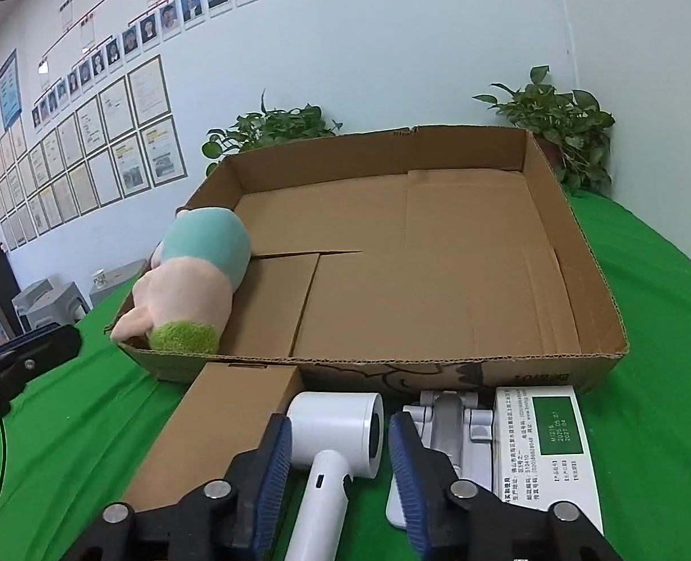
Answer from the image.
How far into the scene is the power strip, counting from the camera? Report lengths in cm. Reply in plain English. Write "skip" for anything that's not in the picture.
skip
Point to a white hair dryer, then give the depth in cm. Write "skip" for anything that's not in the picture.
x=330, y=483, 15.9 centimeters
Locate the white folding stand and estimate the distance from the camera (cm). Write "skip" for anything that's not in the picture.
x=444, y=432, 19.5 centimeters
